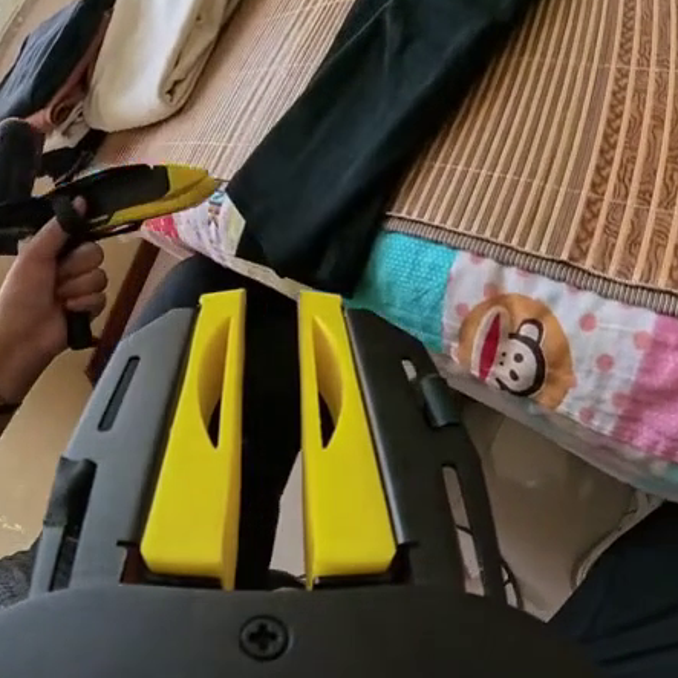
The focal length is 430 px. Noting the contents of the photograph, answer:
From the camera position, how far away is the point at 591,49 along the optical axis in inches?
9.38

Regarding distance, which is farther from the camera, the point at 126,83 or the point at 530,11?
the point at 126,83

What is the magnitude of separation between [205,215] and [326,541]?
43.2cm

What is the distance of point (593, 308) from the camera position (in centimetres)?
21.7

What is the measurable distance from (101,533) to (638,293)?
251mm

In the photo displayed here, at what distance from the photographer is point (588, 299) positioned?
219 mm

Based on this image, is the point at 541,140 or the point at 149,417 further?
the point at 541,140

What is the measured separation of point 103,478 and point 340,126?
12.66 inches

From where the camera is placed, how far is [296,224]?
31.6cm

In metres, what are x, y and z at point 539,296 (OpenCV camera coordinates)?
(0.117, -0.023, 0.236)

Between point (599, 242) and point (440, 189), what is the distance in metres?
0.111

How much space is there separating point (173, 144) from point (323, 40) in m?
0.256

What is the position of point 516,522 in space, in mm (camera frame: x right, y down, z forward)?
(369, 371, 807)

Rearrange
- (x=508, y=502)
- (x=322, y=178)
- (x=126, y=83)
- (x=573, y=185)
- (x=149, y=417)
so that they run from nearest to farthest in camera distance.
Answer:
(x=149, y=417) → (x=573, y=185) → (x=322, y=178) → (x=126, y=83) → (x=508, y=502)

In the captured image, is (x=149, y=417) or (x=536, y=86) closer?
(x=149, y=417)

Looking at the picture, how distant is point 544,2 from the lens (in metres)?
0.263

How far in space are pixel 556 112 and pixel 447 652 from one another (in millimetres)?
305

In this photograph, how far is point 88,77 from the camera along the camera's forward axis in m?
0.628

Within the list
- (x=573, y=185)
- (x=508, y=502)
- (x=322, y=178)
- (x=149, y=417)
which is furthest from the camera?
(x=508, y=502)

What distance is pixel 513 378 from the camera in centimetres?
25.8

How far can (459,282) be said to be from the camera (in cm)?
26.3

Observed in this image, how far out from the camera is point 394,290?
29.7 centimetres

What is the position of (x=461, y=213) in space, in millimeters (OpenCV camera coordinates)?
(82, -80, 269)
